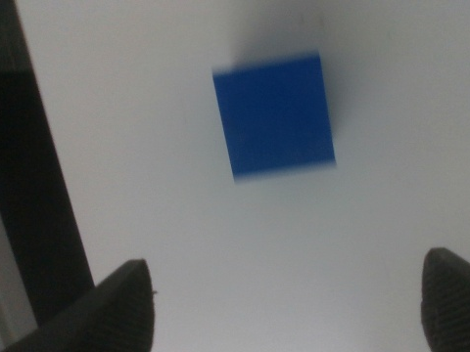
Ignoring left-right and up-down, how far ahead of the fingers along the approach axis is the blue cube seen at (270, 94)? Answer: The approach-axis offset between the TCP and the blue cube seen at (270, 94) is 9.7 centimeters.
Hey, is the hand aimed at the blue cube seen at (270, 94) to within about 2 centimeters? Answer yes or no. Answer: No
